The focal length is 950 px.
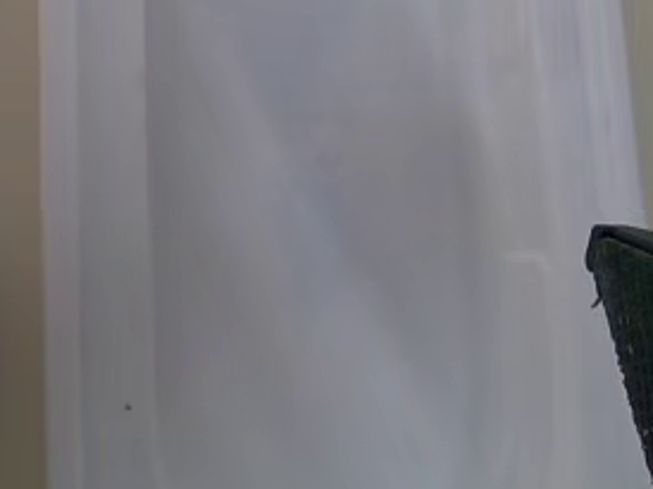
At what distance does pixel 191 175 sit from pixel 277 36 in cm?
2.5

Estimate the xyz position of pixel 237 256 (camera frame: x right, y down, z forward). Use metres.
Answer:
(-0.012, 0.001, 0.122)

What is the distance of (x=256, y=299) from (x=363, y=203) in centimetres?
2.0

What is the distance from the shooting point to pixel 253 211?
124mm

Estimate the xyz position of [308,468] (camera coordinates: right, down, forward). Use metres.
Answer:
(-0.003, 0.027, 0.119)

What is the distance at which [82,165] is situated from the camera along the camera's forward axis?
3.87 inches

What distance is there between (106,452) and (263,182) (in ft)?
0.145

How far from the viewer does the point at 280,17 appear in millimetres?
130

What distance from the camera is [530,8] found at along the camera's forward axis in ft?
0.486

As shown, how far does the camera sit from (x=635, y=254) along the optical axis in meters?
0.100

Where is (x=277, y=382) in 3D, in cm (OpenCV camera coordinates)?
(-0.6, 1.7, 11.9)

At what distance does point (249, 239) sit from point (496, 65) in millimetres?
48

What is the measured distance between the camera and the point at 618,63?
0.520 feet

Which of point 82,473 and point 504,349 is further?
point 504,349

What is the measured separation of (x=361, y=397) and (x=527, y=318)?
2.9 cm

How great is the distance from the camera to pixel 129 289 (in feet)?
0.329

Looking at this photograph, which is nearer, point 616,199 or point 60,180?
point 60,180

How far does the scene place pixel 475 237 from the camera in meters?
0.136

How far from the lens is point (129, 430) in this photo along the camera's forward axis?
0.323 feet
